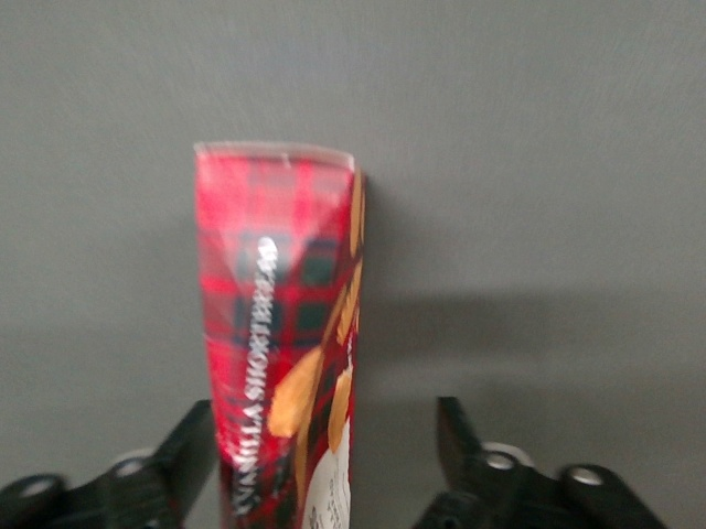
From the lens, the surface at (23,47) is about 199 mm away.
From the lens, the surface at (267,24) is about 197 mm away.
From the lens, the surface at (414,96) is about 201 mm away.
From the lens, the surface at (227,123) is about 204 mm away.
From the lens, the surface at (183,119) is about 204 mm away.
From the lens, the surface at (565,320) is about 219 mm away.
